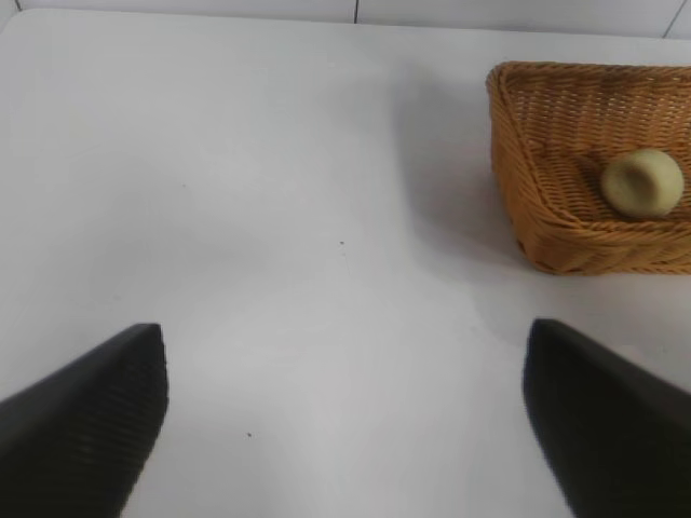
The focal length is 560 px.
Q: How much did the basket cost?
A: The photo can't tell me that.
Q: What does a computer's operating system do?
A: It manages the computer's hardware and lets other programs run.
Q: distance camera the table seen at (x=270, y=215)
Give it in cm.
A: approximately 46.7 cm
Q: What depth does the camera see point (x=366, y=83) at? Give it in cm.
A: approximately 59.6 cm
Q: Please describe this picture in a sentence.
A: A brown wicker basket with a pale, rounded object inside sits on a mostly bare white surface, with two dark, blurry gripper fingers showing at the bottom.
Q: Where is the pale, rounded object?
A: It is inside the brown basket.
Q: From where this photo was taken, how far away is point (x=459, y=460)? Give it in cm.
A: approximately 35.0 cm
